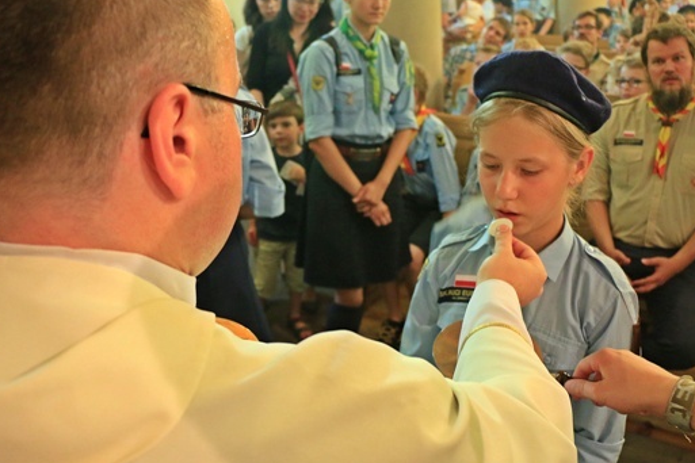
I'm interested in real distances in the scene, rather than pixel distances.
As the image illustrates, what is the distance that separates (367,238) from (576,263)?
199 cm

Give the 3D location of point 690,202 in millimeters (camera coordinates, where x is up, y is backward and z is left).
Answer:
(130, -3555, -1521)

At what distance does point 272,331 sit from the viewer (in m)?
4.48

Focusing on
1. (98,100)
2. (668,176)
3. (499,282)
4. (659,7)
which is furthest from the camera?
(659,7)

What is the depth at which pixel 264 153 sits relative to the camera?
3.35 meters

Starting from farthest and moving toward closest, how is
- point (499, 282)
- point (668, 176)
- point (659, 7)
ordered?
point (659, 7) > point (668, 176) > point (499, 282)

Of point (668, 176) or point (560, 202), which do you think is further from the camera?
point (668, 176)

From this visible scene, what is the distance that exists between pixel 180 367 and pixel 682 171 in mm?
3213

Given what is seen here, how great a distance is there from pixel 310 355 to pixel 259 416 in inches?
3.5

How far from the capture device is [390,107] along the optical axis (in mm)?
3897

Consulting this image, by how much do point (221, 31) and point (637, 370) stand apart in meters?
0.94

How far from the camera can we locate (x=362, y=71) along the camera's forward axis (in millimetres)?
3726

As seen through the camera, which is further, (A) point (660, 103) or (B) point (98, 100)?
(A) point (660, 103)

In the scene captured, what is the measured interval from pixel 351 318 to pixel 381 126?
3.13 feet

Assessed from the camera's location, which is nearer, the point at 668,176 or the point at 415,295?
the point at 415,295

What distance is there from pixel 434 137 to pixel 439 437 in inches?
143

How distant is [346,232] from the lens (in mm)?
3796

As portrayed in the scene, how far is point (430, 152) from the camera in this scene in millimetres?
4415

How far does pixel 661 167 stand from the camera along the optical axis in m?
3.56

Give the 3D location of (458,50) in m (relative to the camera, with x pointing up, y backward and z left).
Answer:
(1.66, -7.26, -1.02)

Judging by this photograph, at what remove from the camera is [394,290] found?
4.20 meters

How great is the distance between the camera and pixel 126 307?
2.76 feet

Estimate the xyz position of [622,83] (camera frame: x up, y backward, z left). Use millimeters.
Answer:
(839, -4505, -1555)
